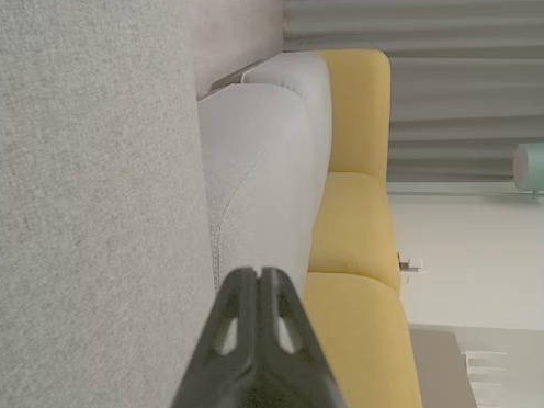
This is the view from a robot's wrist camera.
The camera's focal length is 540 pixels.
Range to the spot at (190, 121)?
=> ~37.3 cm
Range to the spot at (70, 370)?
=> ~20.2 cm
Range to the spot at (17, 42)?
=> ~17.5 cm
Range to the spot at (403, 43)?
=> ~353.2 cm
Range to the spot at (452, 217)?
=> ~309.1 cm
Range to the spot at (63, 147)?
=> ~20.1 cm
